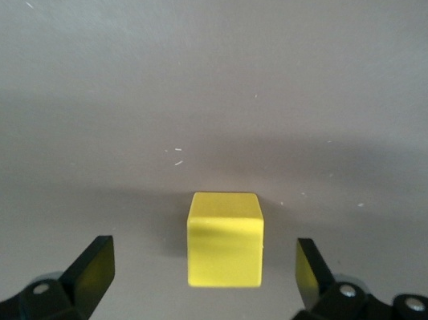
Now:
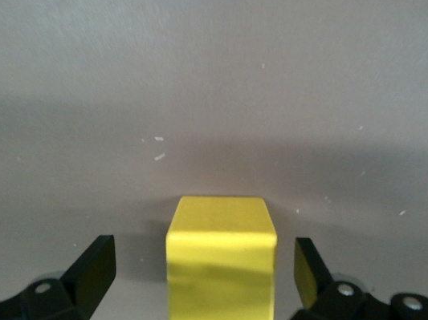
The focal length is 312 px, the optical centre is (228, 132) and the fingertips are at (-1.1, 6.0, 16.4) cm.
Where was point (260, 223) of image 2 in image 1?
[252, 211]
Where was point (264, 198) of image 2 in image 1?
[256, 193]
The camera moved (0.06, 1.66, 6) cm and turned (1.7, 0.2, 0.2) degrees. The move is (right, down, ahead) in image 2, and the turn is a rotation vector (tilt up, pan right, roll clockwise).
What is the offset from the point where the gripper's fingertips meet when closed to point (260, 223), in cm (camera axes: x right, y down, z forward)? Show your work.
Match in image 1: (252, 211)
Lens distortion: small
With the camera's turn undone = (252, 211) rotated by (-1.7, -0.2, -0.2) degrees = (251, 221)
Disparity in x = 251 − 260 = -9 px, too small to triangulate
Depth by eye ≈ 15.3 cm
Right of the camera = (x − centre x) × depth / focal length = (260 − 228) × 15.3 / 312 = 1.6 cm
Down from the camera = (y − centre y) × depth / focal length = (223 − 132) × 15.3 / 312 = 4.5 cm
Offset = (right, down, depth) − fingertips = (1.6, 4.5, 15.3) − (-1.1, 6.0, 16.4) = (2.7, -1.5, -1.1) cm
Between the fingers? maybe
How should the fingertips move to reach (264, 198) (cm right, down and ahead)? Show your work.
Match in image 1: (256, 193)
Lens distortion: small
With the camera's turn undone = (256, 193) rotated by (-1.7, -0.2, -0.2) degrees = (255, 203)
Disparity in x = 255 − 264 = -9 px, too small to triangulate
Depth by eye ≈ 18.6 cm
Right of the camera = (x − centre x) × depth / focal length = (264 − 228) × 18.6 / 312 = 2.1 cm
Down from the camera = (y − centre y) × depth / focal length = (198 − 132) × 18.6 / 312 = 3.9 cm
Offset = (right, down, depth) − fingertips = (2.1, 3.9, 18.6) − (-1.1, 6.0, 16.4) = (3.2, -2.1, 2.2) cm
Between the fingers? no
